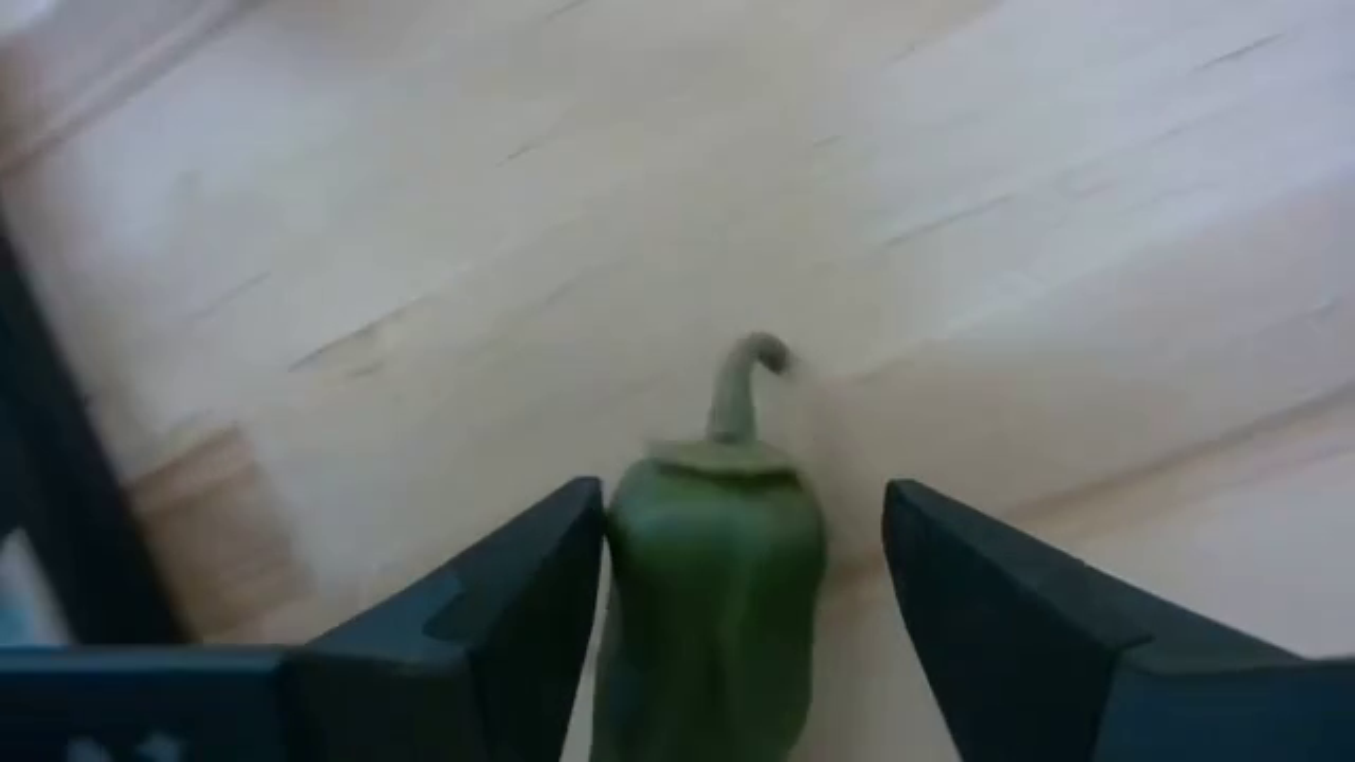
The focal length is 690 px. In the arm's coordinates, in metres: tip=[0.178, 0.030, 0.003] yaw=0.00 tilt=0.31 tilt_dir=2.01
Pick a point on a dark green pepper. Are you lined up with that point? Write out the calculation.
Dark green pepper: at (712, 583)
Going straight down, the gripper lands at: (746, 507)
Gap right in the image ≈ -0.005 m
Gap up in the image ≈ -0.009 m
Image right, in the arm's axes = (cos(yaw), sin(yaw)) = (cos(0.00), sin(0.00)) = (1.000, 0.000)
Image up, in the arm's axes = (-sin(yaw), cos(yaw)) = (0.000, 1.000)
Move = gap right × image right + gap up × image up = -0.005 × (1.000, 0.000) + (-0.009) × (0.000, 1.000) = (-0.005, -0.009) m
Goal = tip + move = (0.178, 0.030) + (-0.005, -0.009) = (0.173, 0.021) m
Length of the move = √((-0.005)² + (-0.009)²) = 0.010 m
Lined up (within 0.02 m)? 0.010 < 0.02, so yes
